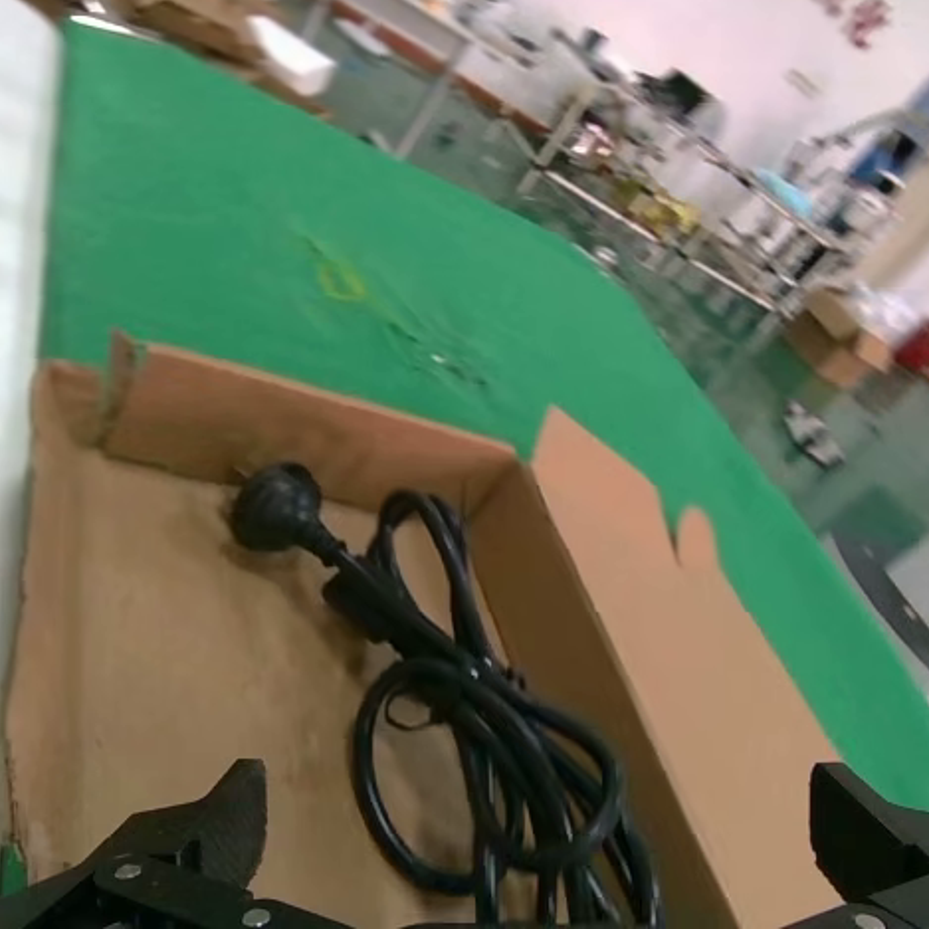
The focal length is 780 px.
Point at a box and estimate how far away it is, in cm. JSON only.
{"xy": [842, 353], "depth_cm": 503.2}
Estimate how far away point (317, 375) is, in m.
0.417
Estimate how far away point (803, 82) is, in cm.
500.2
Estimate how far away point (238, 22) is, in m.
1.452
